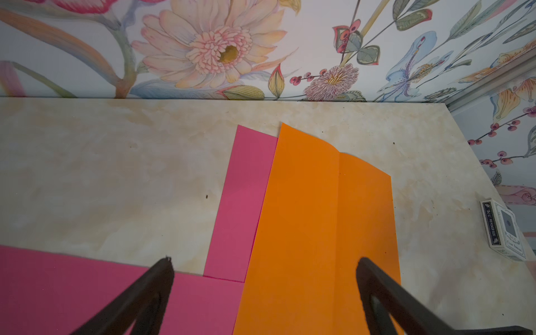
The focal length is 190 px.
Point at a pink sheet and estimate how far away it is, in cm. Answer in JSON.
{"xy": [254, 147], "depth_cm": 24.3}
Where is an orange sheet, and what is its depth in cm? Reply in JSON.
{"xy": [326, 222], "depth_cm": 24.0}
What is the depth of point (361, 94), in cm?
36.1
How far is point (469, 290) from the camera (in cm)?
28.7
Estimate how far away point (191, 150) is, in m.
0.213
